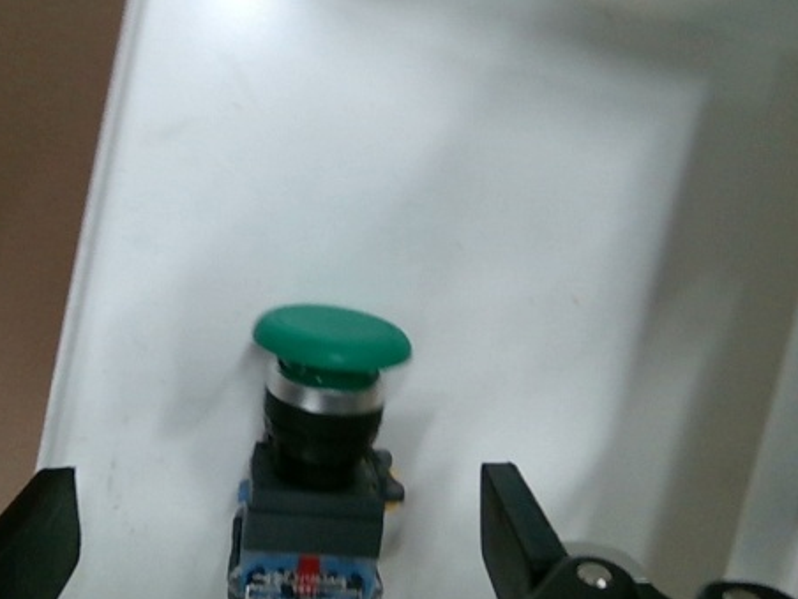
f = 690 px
Self-check: in my camera frame, up or down to aim at the drawer @ (496, 191)?
Up
Could you tell me how far to the left or right the drawer @ (496, 191) is from the fingers, in mm?
67 mm right
The drawer @ (496, 191): still ahead of the fingertips after they advance 100 mm in the direction they face?
No
